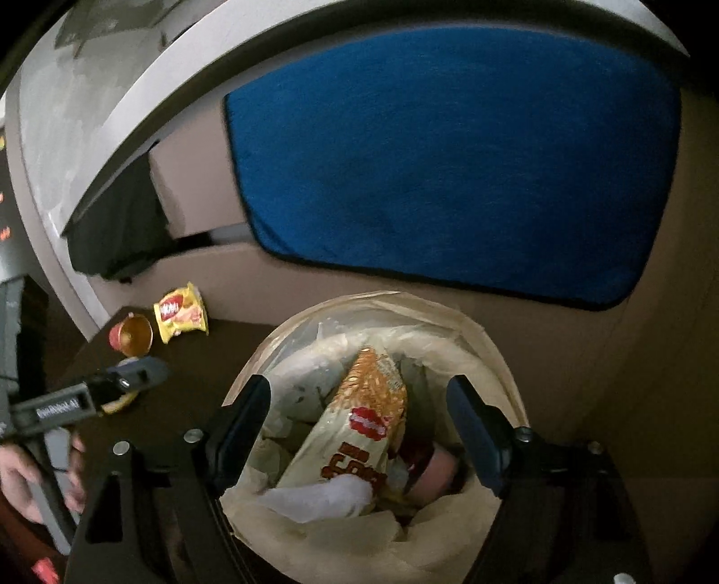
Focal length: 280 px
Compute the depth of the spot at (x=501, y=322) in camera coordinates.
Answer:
approx. 23.5 centimeters
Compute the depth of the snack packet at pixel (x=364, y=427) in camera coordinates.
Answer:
approx. 21.1 centimeters
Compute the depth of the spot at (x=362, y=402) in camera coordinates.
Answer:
approx. 22.1 centimeters
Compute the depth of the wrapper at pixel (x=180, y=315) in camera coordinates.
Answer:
approx. 35.8 centimeters
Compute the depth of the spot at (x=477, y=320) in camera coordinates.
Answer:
approx. 24.1 centimeters
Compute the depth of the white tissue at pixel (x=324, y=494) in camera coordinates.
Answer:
approx. 15.9 centimeters
